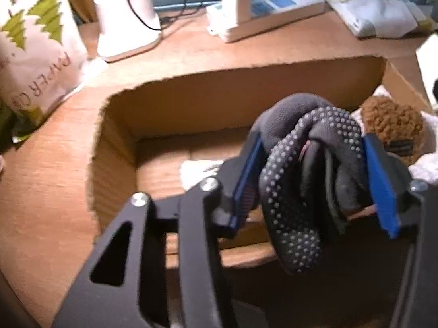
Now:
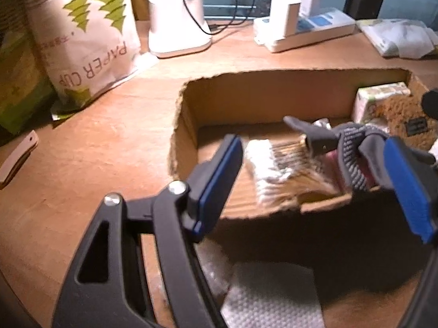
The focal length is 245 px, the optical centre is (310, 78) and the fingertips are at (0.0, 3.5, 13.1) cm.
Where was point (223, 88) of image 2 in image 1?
[154, 97]
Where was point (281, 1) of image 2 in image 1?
out of view
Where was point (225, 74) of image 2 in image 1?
[150, 83]
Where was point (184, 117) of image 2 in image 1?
[108, 137]
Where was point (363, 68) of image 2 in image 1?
[321, 59]
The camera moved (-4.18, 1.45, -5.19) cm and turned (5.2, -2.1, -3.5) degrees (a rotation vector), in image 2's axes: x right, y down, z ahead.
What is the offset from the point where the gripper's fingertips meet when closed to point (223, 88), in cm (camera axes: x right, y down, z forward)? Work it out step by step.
Match in image 1: (154, 97)
Lens distortion: too large to triangulate
Depth ≈ 22.3 cm
Right of the camera ≈ -8.3 cm
Down from the camera ≈ 1.0 cm
From the fingertips = (right, down, depth) - fingertips = (-8.3, 1.0, 22.3) - (0.0, 3.5, 13.1) = (-8.3, -2.5, 9.2) cm
Between the fingers? no
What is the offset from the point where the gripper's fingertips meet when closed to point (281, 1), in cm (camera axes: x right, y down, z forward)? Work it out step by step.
Match in image 1: out of view, so can't triangulate
Depth ≈ 34.6 cm
Right of the camera ≈ -4.1 cm
Down from the camera ≈ -11.2 cm
From the fingertips = (right, down, depth) - fingertips = (-4.1, -11.2, 34.6) - (0.0, 3.5, 13.1) = (-4.1, -14.7, 21.5) cm
Between the fingers? no
